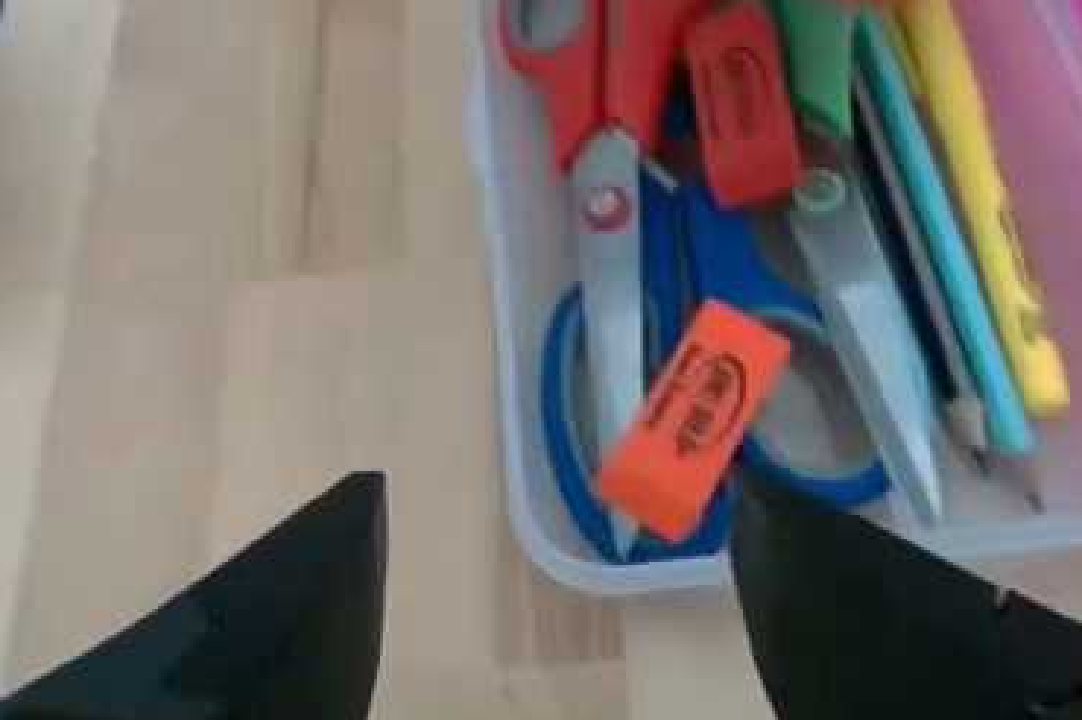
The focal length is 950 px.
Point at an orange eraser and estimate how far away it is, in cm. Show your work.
Position in the image: (659, 475)
Edge pixels: (638, 517), (757, 319)
Apparent size = √((757 - 638)² + (517 - 319)²) = 231 px
True size ≈ 4.9 cm
Distance from the camera = focal length × true size / apparent size = 950 × 4.9 / 231 = 20.2 cm
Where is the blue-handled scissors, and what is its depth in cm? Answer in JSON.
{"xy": [706, 264], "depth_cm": 21.3}
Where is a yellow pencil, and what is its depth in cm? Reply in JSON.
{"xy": [984, 212], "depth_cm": 21.2}
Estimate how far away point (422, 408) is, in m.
0.225
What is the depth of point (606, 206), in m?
0.217
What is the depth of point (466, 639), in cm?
20.1
